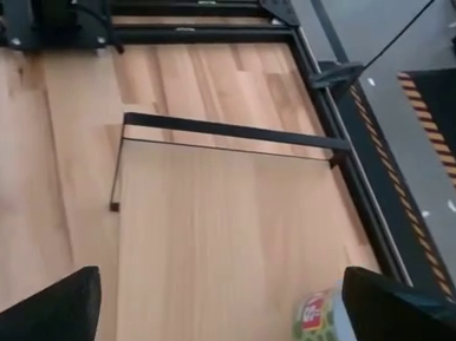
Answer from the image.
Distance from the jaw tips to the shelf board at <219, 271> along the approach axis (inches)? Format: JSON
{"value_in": 6.7}
